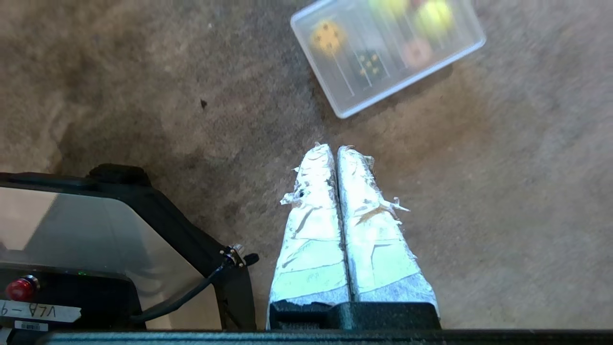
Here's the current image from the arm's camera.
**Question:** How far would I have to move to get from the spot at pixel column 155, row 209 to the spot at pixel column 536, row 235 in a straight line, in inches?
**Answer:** 27.2

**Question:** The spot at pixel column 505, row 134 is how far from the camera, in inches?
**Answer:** 22.9

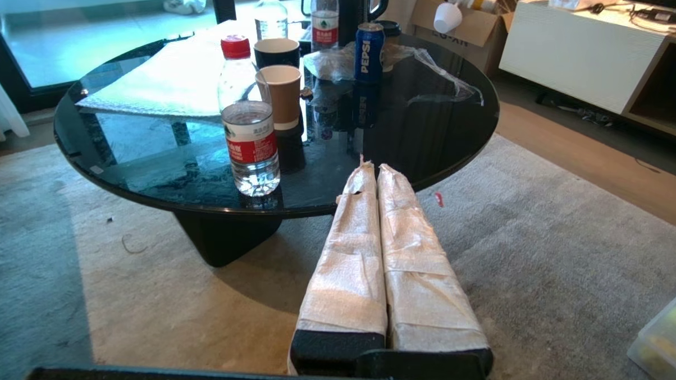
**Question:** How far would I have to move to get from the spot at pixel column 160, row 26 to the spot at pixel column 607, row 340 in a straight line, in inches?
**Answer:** 83.8

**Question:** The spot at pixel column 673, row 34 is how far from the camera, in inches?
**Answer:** 47.4

